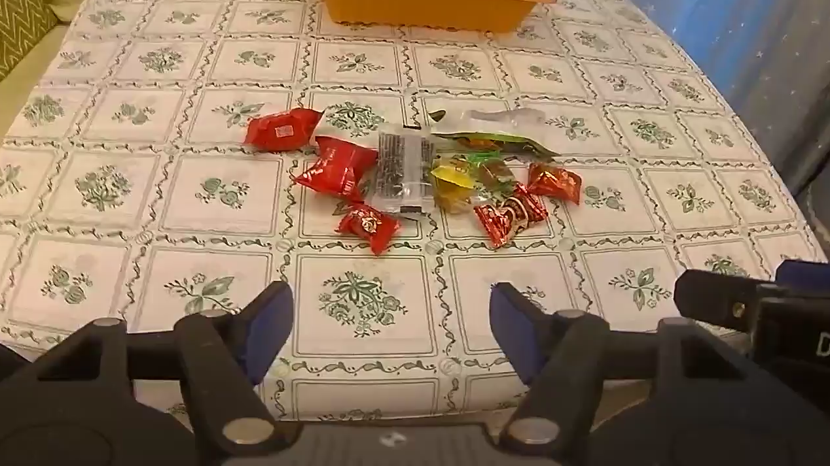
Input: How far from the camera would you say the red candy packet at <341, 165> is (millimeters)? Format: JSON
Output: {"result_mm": 338}
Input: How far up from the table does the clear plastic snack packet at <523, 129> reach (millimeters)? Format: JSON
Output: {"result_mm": 22}
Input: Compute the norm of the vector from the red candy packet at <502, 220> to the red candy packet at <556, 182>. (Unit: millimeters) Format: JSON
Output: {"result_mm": 62}
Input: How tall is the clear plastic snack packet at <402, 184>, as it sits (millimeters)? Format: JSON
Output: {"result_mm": 21}
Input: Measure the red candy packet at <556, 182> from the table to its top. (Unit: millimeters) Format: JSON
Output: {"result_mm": 19}
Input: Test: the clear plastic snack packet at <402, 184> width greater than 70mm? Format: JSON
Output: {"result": false}
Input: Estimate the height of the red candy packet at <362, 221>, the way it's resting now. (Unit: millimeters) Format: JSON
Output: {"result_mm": 20}
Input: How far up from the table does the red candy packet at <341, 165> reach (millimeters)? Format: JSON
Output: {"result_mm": 28}
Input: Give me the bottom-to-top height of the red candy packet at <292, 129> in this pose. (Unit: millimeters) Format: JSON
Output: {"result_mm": 30}
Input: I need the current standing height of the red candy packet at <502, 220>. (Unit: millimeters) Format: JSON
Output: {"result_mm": 16}
